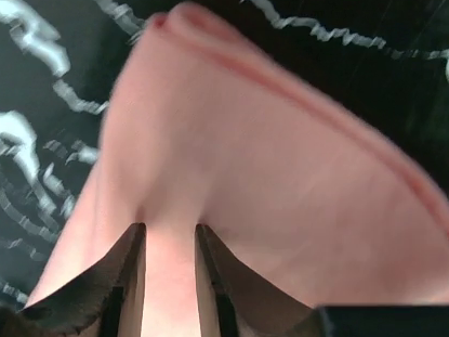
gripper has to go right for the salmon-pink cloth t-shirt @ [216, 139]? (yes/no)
yes
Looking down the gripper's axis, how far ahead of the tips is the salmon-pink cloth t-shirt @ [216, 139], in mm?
8 mm
